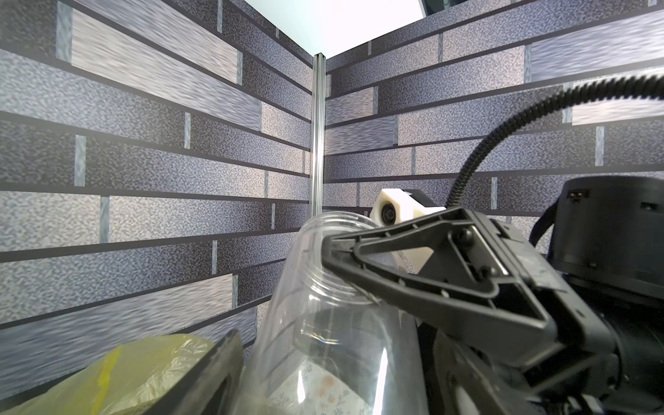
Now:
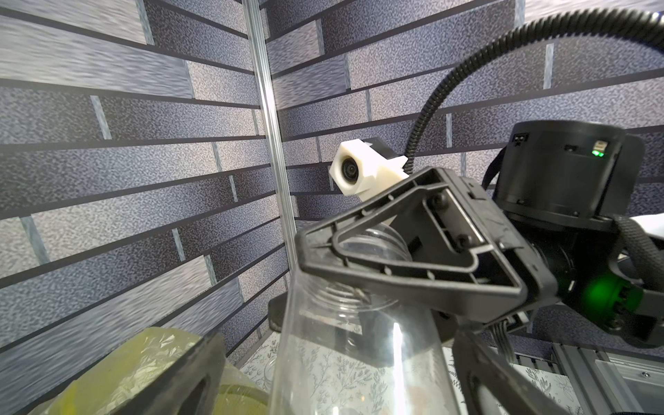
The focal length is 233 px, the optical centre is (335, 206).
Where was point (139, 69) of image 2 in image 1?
[226, 101]
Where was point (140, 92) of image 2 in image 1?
[222, 117]
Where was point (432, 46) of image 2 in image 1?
[481, 116]
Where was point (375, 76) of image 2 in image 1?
[423, 136]
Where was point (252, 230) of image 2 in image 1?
[280, 260]
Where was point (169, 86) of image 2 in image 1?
[244, 118]
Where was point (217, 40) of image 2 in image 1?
[288, 91]
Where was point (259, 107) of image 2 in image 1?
[310, 150]
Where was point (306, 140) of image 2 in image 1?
[347, 185]
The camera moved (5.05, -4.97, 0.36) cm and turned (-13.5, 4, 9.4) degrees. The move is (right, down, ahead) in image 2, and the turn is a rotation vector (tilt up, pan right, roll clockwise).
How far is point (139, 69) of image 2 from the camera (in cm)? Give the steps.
Match in image 1: (226, 101)
Lens distortion: small, but non-square pixels can throw off triangulation
Estimated depth ≈ 46.3 cm
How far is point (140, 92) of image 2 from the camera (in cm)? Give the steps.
Match in image 1: (222, 117)
Lens distortion: small, but non-square pixels can throw off triangulation
Estimated depth ≈ 46.4 cm
